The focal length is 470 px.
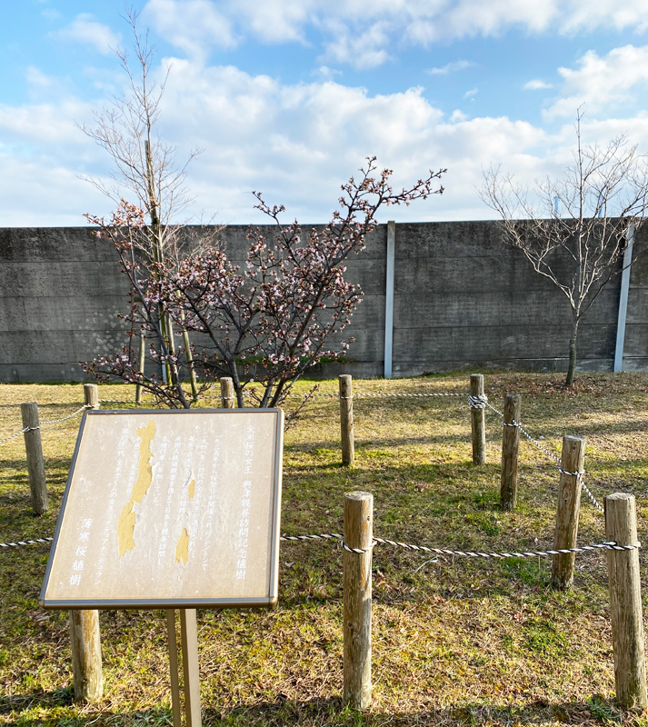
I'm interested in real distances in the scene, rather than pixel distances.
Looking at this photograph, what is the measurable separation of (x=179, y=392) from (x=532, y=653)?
3.42 metres

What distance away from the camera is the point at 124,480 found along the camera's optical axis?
201cm

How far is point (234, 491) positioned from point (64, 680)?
1.71m

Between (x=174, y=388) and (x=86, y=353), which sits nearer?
(x=174, y=388)

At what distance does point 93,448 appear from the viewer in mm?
2098

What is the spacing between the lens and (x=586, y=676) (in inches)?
99.9

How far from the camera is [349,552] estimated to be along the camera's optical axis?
2.22 meters

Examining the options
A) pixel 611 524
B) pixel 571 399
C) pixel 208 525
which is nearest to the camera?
pixel 208 525

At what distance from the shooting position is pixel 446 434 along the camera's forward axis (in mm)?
6707

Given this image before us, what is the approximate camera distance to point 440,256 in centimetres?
1059

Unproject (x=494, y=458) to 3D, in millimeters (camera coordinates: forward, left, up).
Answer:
(5797, -2117, -1177)

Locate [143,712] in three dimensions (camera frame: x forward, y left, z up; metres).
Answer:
(2.37, 0.91, -1.77)

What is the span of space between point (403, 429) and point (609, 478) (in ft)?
8.92

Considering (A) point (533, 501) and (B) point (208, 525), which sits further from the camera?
(A) point (533, 501)

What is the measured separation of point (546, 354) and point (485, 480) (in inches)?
268

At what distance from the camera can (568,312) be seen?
10680 millimetres

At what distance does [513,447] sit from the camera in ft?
14.2

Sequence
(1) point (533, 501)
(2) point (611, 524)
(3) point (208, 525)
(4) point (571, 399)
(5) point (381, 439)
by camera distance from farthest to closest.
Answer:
(4) point (571, 399) → (5) point (381, 439) → (1) point (533, 501) → (2) point (611, 524) → (3) point (208, 525)

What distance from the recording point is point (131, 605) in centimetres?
171

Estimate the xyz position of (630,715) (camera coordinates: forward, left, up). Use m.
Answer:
(2.28, -1.49, -1.71)

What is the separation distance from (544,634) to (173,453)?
8.20 ft

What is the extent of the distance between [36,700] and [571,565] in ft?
10.9

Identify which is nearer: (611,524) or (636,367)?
(611,524)
